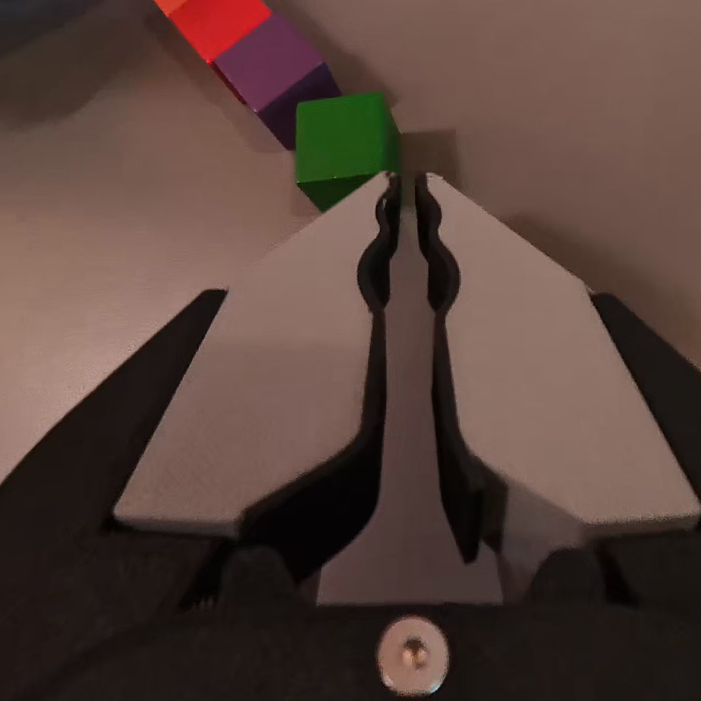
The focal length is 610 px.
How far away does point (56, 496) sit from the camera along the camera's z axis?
0.074 metres

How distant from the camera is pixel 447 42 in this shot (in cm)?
18.1

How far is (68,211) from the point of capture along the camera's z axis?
21.2 centimetres

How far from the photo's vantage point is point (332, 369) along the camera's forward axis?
0.277 feet

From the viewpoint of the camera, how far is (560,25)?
17.1 centimetres
